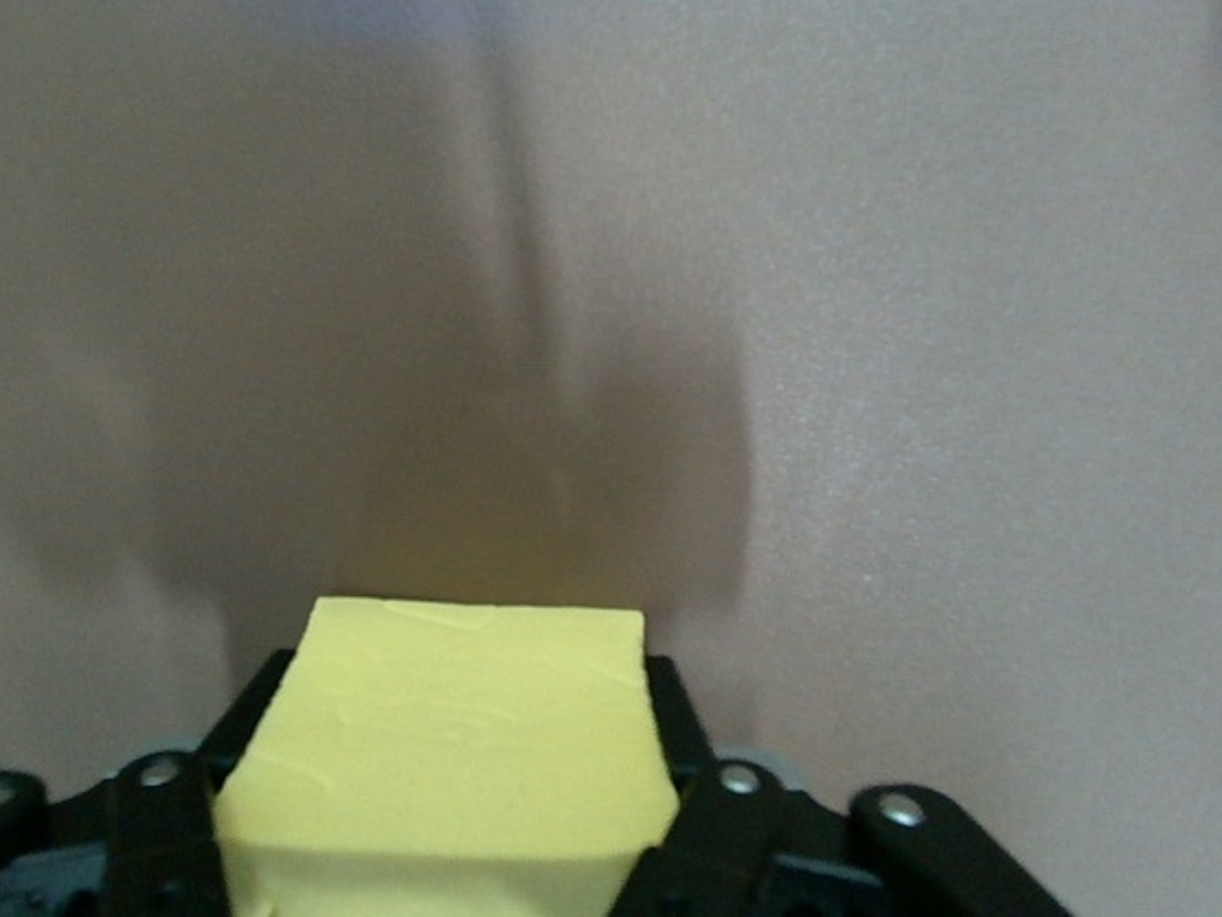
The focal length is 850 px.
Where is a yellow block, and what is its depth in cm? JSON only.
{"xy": [448, 757], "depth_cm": 12.2}
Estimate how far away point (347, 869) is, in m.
0.105
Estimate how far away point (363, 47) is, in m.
0.132
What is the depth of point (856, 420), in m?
0.144
